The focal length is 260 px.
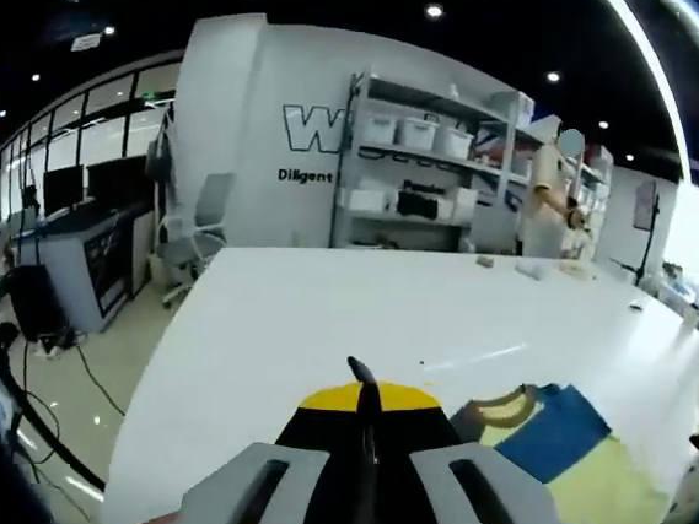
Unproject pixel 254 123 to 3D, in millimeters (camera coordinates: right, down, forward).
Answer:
(-639, -911, 1471)

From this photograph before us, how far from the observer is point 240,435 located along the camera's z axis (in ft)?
0.419

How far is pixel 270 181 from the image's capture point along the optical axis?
1.622 m

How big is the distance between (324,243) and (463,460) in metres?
1.777

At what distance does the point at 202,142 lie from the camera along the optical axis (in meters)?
1.429

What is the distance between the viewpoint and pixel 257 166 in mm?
1573

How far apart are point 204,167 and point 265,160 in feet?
1.451

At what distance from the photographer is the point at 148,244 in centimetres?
153.7

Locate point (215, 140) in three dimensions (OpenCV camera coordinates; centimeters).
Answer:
(-91.1, -81.1, 145.0)

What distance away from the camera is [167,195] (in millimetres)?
1390

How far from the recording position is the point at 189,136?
54.58 inches

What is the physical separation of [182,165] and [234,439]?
187.1 centimetres

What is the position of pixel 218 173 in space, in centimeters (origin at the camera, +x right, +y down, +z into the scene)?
(-89.2, -59.2, 153.0)

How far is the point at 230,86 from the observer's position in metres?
1.330

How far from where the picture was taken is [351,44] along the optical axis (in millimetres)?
1342
